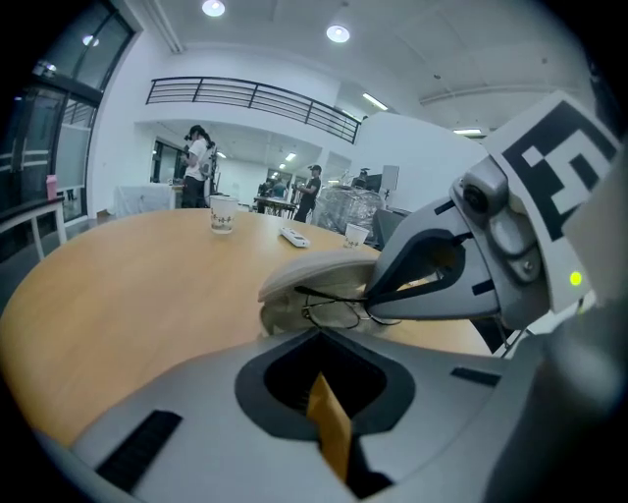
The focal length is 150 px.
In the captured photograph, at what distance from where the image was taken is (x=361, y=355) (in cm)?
6.5

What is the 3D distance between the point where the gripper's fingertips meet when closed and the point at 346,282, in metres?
0.050

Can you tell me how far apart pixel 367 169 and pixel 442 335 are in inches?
127.51

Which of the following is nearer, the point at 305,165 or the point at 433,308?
the point at 433,308

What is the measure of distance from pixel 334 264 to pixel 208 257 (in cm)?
22.3

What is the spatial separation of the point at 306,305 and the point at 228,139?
503.6 cm

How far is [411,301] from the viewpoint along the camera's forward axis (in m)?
0.090

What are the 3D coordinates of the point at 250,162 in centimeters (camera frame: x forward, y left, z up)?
(440.7, 225.6, 308.7)

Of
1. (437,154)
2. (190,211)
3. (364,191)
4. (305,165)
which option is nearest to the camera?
(190,211)

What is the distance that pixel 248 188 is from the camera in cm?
469.9

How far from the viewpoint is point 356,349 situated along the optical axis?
0.073m

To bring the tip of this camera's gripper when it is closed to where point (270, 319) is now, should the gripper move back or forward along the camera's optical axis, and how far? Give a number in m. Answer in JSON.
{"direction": "forward", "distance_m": 0.021}

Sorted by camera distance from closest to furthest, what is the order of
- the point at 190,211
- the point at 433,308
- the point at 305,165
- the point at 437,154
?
the point at 433,308 < the point at 190,211 < the point at 437,154 < the point at 305,165

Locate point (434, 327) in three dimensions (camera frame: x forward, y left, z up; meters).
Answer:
(0.201, -0.206, -0.132)

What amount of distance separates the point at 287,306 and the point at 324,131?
430.4 cm

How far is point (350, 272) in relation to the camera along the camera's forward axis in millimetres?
139

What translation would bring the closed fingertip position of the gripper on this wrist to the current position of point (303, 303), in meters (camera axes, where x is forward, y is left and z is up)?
(0.033, 0.021, 0.002)

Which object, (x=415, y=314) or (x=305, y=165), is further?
(x=305, y=165)

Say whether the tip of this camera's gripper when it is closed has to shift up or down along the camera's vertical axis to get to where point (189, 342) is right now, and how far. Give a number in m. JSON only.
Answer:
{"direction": "down", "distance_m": 0.026}

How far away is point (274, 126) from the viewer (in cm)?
276.4

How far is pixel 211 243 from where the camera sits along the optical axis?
0.275 meters

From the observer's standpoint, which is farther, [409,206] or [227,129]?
[227,129]

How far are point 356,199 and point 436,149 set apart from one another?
6.322ft

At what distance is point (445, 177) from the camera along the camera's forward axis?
1549mm

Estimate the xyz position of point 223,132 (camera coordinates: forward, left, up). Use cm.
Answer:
(279.1, 237.4, 306.8)

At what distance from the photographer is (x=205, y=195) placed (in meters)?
1.637

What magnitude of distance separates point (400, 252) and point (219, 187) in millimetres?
5887
